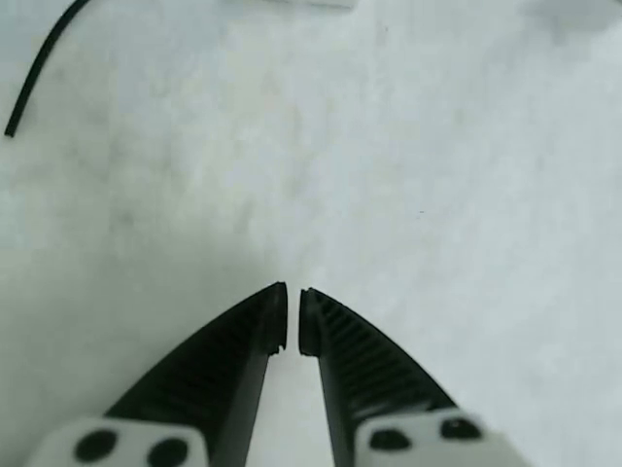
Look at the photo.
Guess how far the spot at column 41, row 383 is from the lens. In centimetres, please.
=> 15.0 cm
Could you estimate how far the spot at column 519, row 127 is from the camera, in centimetres?
=> 18.0 cm
Work out how far the spot at column 226, row 178 is from the camera's viewpoint. In centimetres, please.
=> 17.1 cm
At what distance from the camera does the spot at column 391, row 217 appear, in centimetres?
=> 16.9 cm
